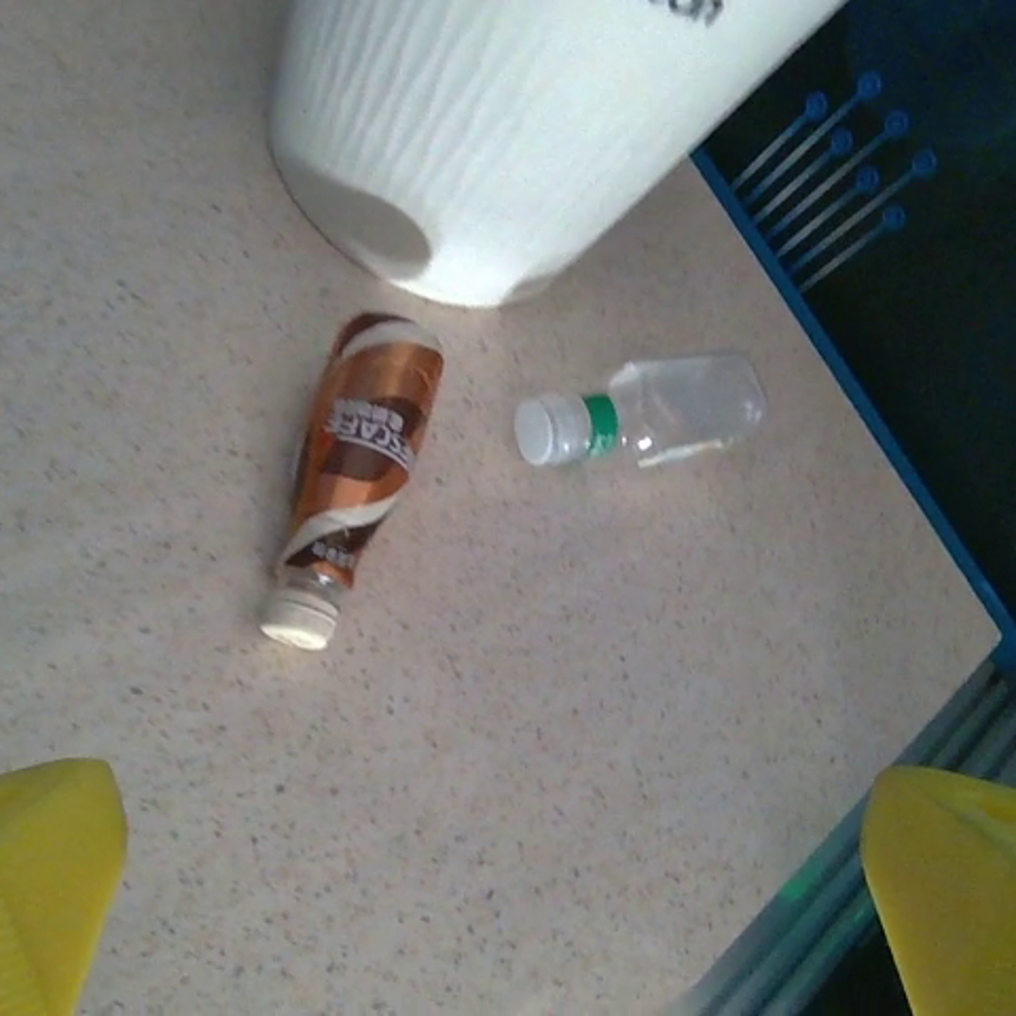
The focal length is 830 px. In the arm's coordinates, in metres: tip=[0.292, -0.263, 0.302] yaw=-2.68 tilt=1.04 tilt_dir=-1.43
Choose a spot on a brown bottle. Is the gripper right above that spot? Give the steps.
Brown bottle: pixel (356, 477)
Where the gripper would land: (143, 895)
Offset right in the image ~ 0.054 m
Offset up in the image ~ 0.176 m
Image right, in the arm's axes = (cos(yaw), sin(yaw)) = (cos(-2.68), sin(-2.68)) = (-0.895, -0.445)
Image up, in the arm's axes = (-sin(yaw), cos(yaw)) = (0.445, -0.895)
Move = offset right * image right + offset up * image up = 0.054 * (-0.895, -0.445) + 0.176 * (0.445, -0.895) = (0.030, -0.182) m
Target = tip + move = (0.292, -0.263) + (0.030, -0.182) = (0.322, -0.445) m
Distance to move = sqrt(0.030**2 + (-0.182)**2) = 0.184 m
Lined up (within 0.02 m)? 0.184 >= 0.02, so no
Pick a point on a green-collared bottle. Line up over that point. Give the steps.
Green-collared bottle: pixel (648, 413)
Where the gripper would land: (143, 895)
Offset right in the image ~ 0.223 m
Offset up in the image ~ 0.260 m
Image right, in the arm's axes = (cos(yaw), sin(yaw)) = (cos(-2.68), sin(-2.68)) = (-0.895, -0.445)
Image up, in the arm's axes = (-sin(yaw), cos(yaw)) = (0.445, -0.895)
Move = offset right * image right + offset up * image up = 0.223 * (-0.895, -0.445) + 0.260 * (0.445, -0.895) = (-0.084, -0.332) m
Target = tip + move = (0.292, -0.263) + (-0.084, -0.332) = (0.208, -0.595) m
Distance to move = sqrt((-0.084)**2 + (-0.332)**2) = 0.342 m
Lined up before moving (within 0.02 m)? 0.342 >= 0.02, so no
